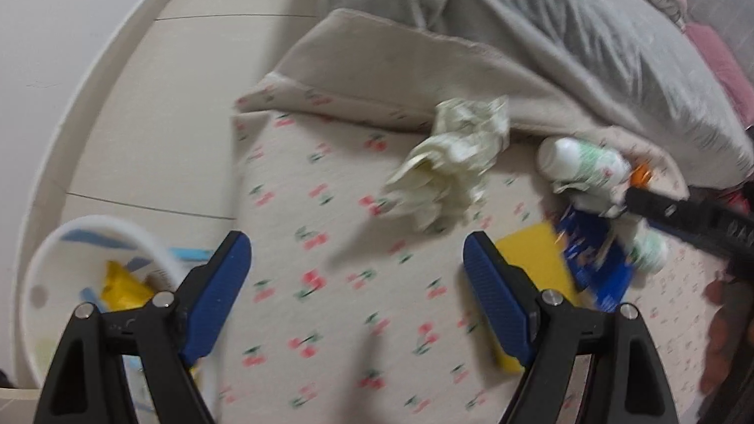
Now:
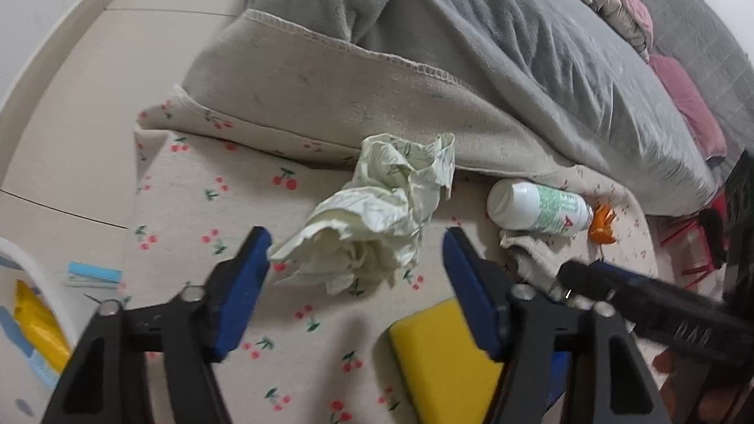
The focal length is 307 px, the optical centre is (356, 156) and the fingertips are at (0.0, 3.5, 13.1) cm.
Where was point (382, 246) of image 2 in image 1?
[460, 181]
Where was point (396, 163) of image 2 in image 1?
[465, 119]
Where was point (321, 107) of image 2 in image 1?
[404, 81]
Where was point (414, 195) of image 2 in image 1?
[481, 140]
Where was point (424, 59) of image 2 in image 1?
[478, 40]
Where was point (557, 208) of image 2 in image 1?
[596, 159]
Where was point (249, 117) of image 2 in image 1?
[346, 92]
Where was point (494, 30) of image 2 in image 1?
[530, 13]
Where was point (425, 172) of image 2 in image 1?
[487, 123]
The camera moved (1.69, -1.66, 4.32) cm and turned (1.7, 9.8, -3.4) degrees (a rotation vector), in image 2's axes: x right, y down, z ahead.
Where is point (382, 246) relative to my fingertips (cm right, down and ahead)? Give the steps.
Match in image 1: (460, 181)
Lens distortion: small
With the camera's turn undone = (460, 181) rotated by (-1.7, -9.8, 3.4) degrees = (403, 193)
Disparity in y = 193 - 246 = -53 px
Pixels from centre = 193 - 156 = 37 px
Depth = (focal length × move down - pixels from centre × move ahead) / disparity = (307 × (-1.66) - 37 × 4.32) / (-53) = (-509.62 - 159.84) / (-53) = -669.46 / (-53) = 12.6 cm
Right of the camera = (x - centre x) × depth / focal length = (382 - 356) × 12.6 / 307 = 1.1 cm
Down from the camera = (y - centre y) × depth / focal length = (246 - 156) × 12.6 / 307 = 3.7 cm
From the fingertips = (right, down, depth) - fingertips = (1.1, 3.7, 12.6) - (0.0, 3.5, 13.1) = (1.1, 0.2, -0.5) cm
Between the fingers? yes
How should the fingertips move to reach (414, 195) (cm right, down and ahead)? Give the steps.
Match in image 1: (481, 140)
Lens distortion: small
With the camera's turn undone = (481, 140) rotated by (-1.7, -9.8, 3.4) degrees = (424, 155)
Disparity in y = 155 - 195 = -40 px
Pixels from centre = 155 - 156 = -1 px
Depth = (focal length × move down - pixels from centre × move ahead) / disparity = (307 × (-1.66) - (-1) × 4.32) / (-40) = (-509.62 - (-4.32)) / (-40) = -505.3 / (-40) = 12.6 cm
Right of the camera = (x - centre x) × depth / focal length = (414 - 356) × 12.6 / 307 = 2.4 cm
Down from the camera = (y - centre y) × depth / focal length = (195 - 156) × 12.6 / 307 = 1.6 cm
From the fingertips = (right, down, depth) - fingertips = (2.4, 1.6, 12.6) - (0.0, 3.5, 13.1) = (2.4, -1.9, -0.5) cm
Between the fingers? no
